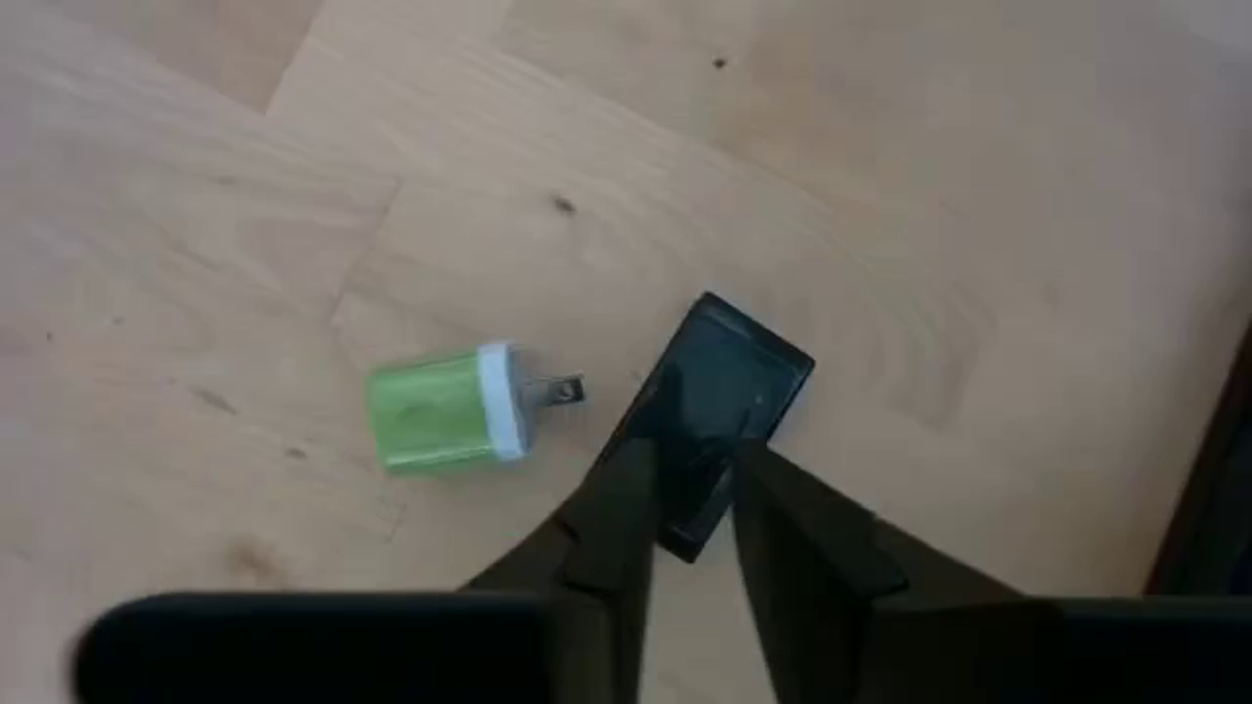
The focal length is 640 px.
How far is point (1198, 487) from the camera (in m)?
0.179
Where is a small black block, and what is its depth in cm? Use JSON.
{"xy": [715, 415], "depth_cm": 16.5}
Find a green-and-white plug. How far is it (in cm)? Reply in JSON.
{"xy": [454, 407], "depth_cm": 14.9}
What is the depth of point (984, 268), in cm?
18.7
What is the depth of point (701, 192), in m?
0.187
